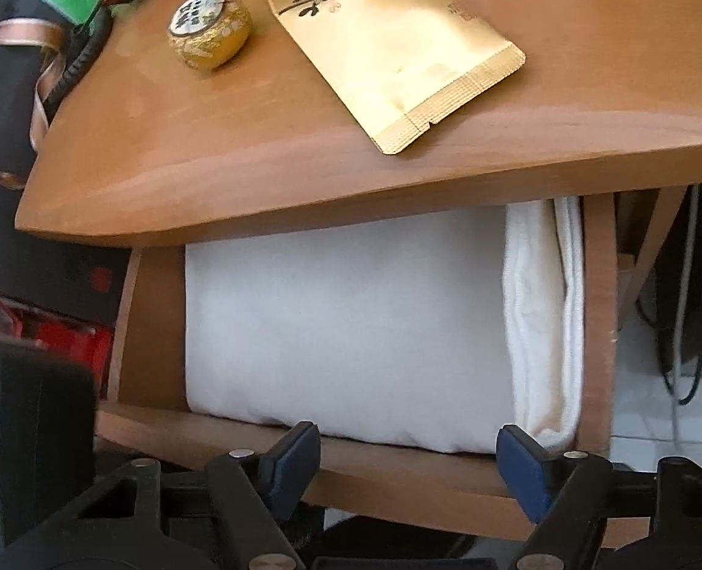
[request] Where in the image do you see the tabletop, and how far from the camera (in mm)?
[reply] (588,98), 116 mm
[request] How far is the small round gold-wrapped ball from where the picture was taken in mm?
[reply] 172 mm
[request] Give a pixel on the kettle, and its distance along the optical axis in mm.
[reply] Not in the image
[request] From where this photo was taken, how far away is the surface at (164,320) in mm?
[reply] 328 mm
